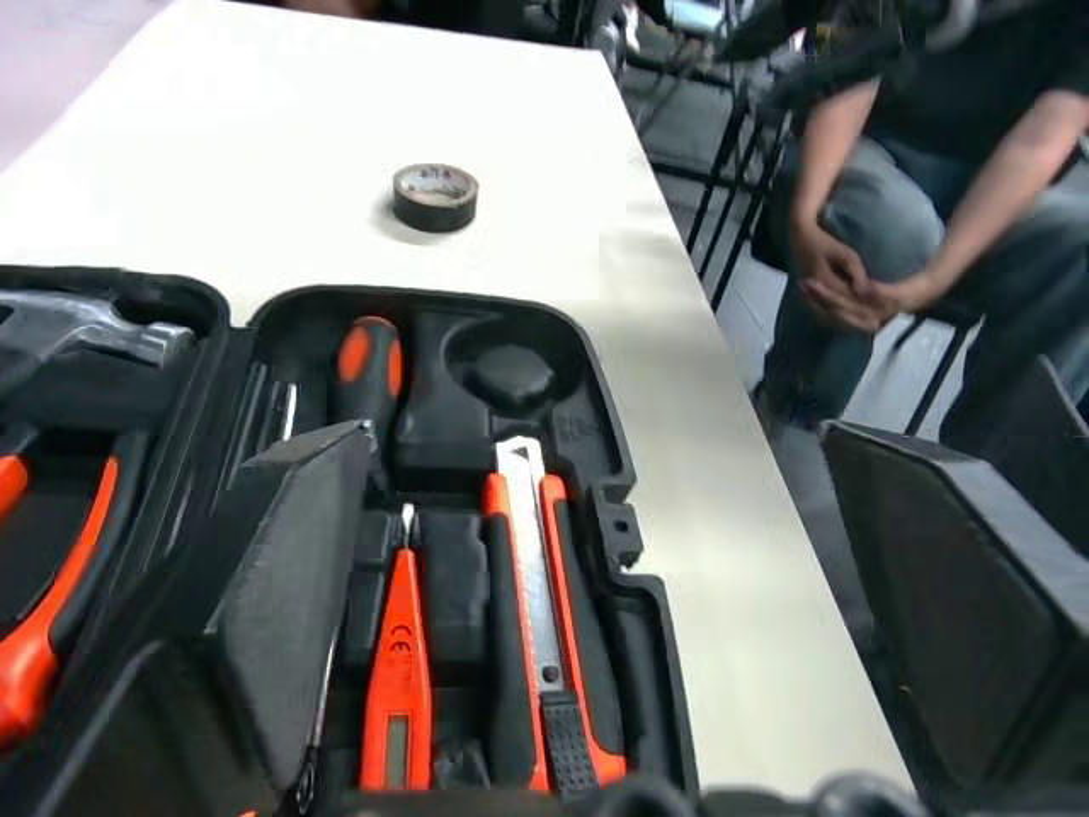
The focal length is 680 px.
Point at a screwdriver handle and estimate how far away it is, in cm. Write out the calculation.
Position in the image: (368, 358)
Opposite edges: (337, 378), (401, 385)
Size in the image = √((401 − 337)² + (385 − 378)²) = 64 px
Actual size ≈ 2.4 cm
Depth = focal length × actual size / size in the image = 680 × 2.4 / 64 = 25.5 cm
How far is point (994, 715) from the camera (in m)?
0.07
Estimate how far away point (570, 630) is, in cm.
19.9
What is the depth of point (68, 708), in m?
0.05
